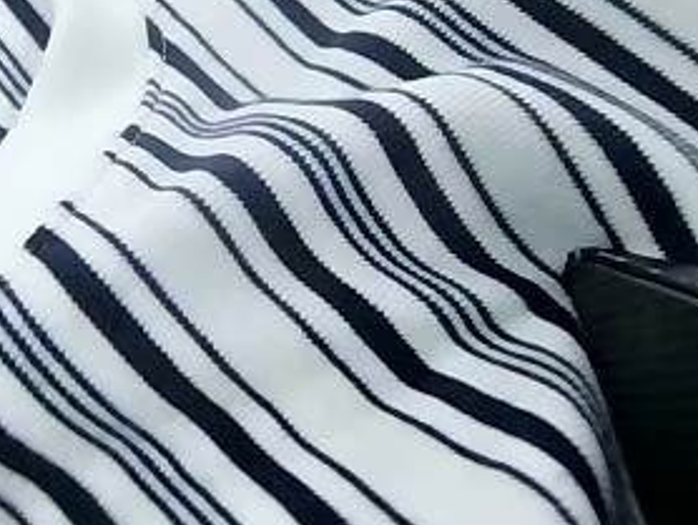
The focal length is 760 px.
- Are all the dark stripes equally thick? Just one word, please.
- No
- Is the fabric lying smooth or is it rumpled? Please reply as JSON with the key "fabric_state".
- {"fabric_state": "rumpled"}
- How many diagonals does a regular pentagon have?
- A regular pentagon has five diagonals.
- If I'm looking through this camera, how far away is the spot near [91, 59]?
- 10.6 cm.
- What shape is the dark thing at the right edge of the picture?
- Blocky with a sharp corner
